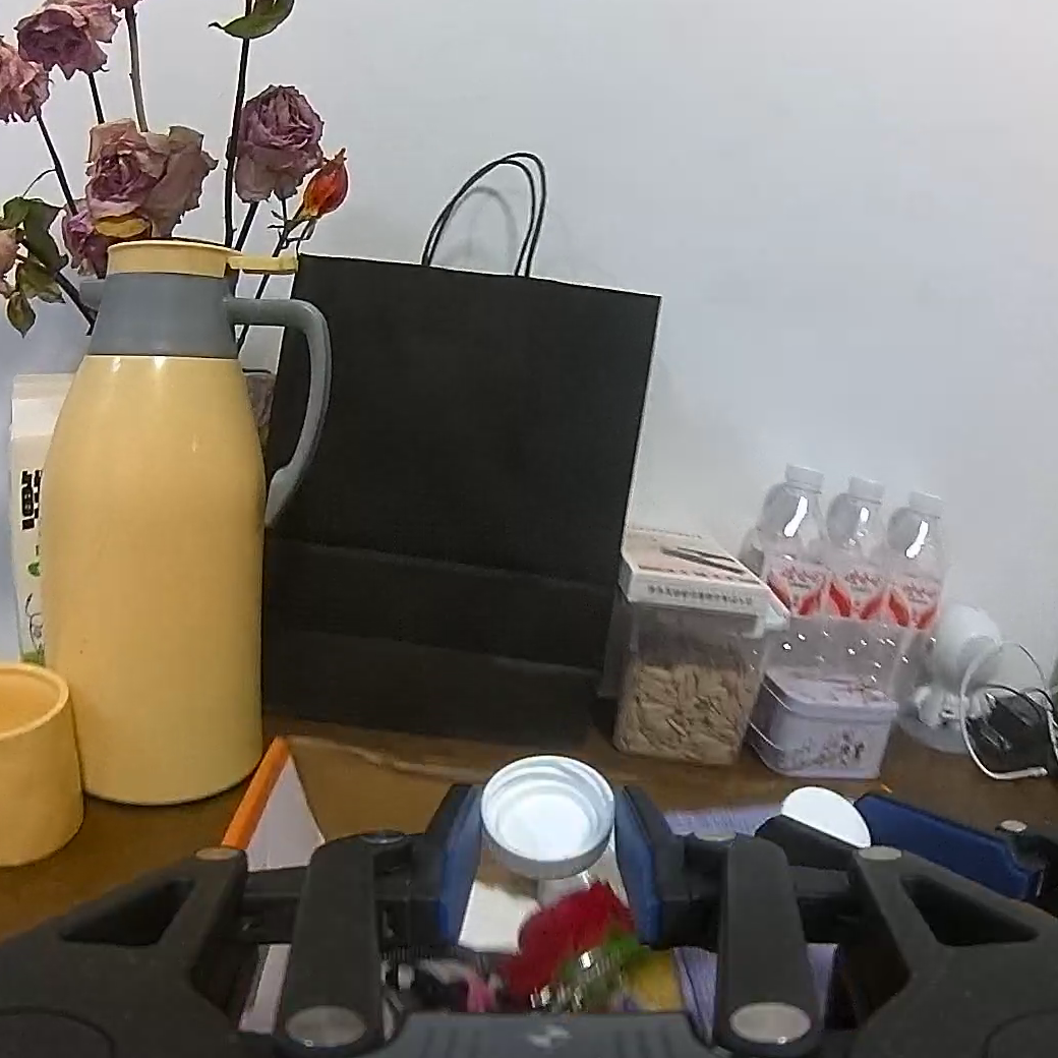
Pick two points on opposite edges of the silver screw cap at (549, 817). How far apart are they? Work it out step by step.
Physical size ≈ 2.6 cm
Endpoints: (536, 755), (563, 879)
Apparent size = sqrt((563 - 536)^2 + (879 - 755)^2) = 127 px
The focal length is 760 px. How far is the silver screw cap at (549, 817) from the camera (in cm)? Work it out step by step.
Depth = focal length * physical size / apparent size = 760 * 2.6 / 127 = 15.6 cm
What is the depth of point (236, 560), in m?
0.395
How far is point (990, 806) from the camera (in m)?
0.545
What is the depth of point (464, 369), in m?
0.489
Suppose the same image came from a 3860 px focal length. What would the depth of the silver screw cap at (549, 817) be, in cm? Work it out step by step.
Depth = focal length * physical size / apparent size = 3860 * 2.6 / 127 = 79.0 cm
